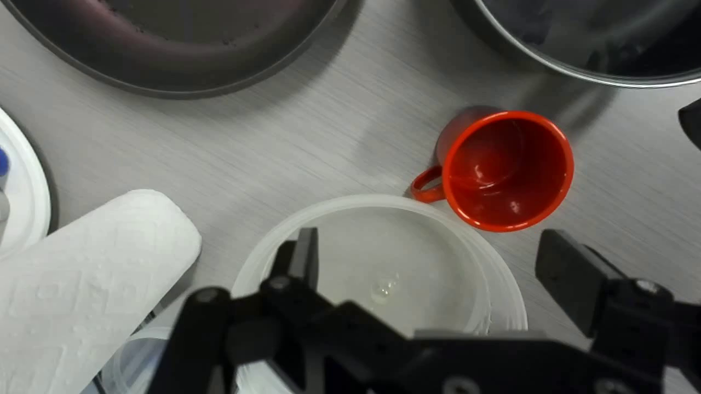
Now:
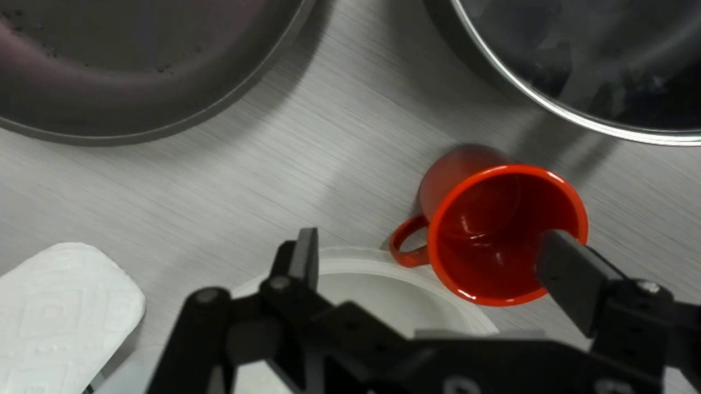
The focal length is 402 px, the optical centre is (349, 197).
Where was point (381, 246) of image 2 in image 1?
[402, 194]
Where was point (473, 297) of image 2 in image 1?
[479, 222]
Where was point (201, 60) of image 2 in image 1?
[258, 34]
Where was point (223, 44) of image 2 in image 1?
[277, 21]
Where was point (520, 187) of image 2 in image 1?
[522, 141]
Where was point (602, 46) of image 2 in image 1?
[592, 21]
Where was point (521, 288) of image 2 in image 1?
[518, 215]
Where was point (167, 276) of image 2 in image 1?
[222, 219]
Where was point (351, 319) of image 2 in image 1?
on the gripper
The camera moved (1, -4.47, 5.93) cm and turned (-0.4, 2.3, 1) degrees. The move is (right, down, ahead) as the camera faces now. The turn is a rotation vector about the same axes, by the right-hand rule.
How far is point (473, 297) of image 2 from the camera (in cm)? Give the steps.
Match in image 1: (479, 222)
Lens distortion: small
With the camera's turn undone = (479, 222) rotated by (0.4, -2.3, -1) degrees = (462, 217)
Disparity in y = 217 - 297 = -80 px
Pixels from centre = 217 - 197 = 20 px
Depth = (focal length × move down - pixels from centre × move ahead) / disparity = (402 × (-4.47) - 20 × 5.93) / (-80) = (-1796.94 - 118.6) / (-80) = -1915.54 / (-80) = 23.9 cm
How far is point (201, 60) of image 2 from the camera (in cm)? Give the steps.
Match in image 1: (258, 34)
Lens distortion: small
With the camera's turn undone = (258, 34) rotated by (0.4, -2.3, -1) degrees = (238, 31)
Disparity in x = 238 - 201 = 37 px
Pixels from centre = 238 - 349 = -111 px
Depth = (focal length × move right - pixels from centre × move ahead) / disparity = (402 × 1 - (-111) × 5.93) / 37 = (402 - (-658.23)) / 37 = 1060.23 / 37 = 28.7 cm
